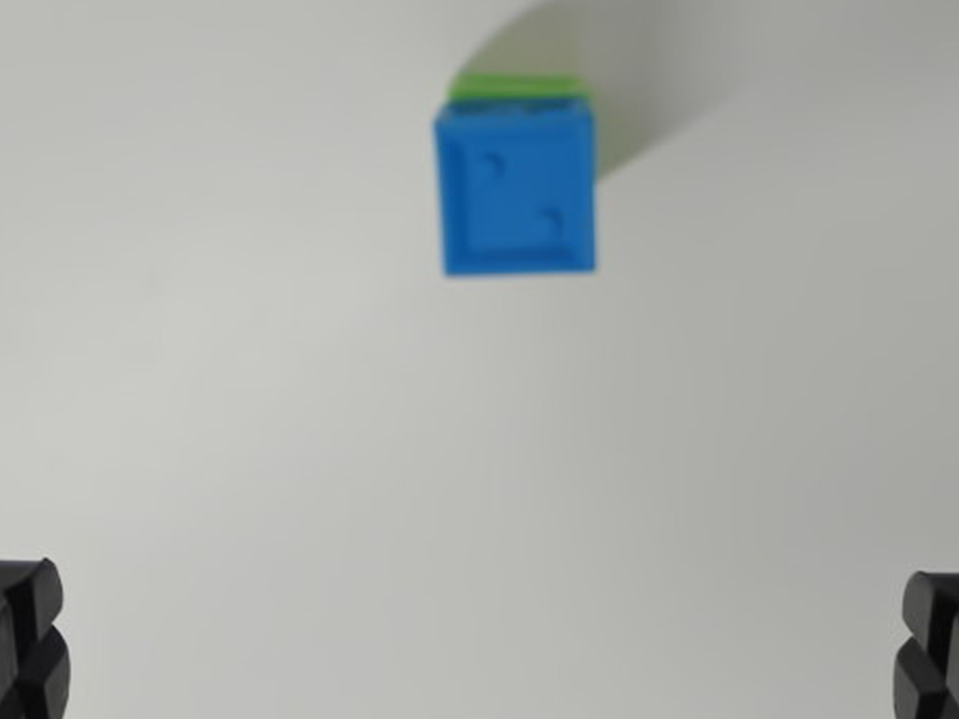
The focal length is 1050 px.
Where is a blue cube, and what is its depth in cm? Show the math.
Location: (513, 157)
Edge pixels: (441, 188), (593, 185)
Apparent size = sqrt((593 - 441)^2 + (188 - 185)^2) = 152 px
Physical size ≈ 5.1 cm
Distance = focal length * physical size / apparent size = 1050 * 5.1 / 152 = 35.2 cm
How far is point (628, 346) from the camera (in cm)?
48.2
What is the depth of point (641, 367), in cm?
48.5
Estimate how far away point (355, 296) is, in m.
0.477
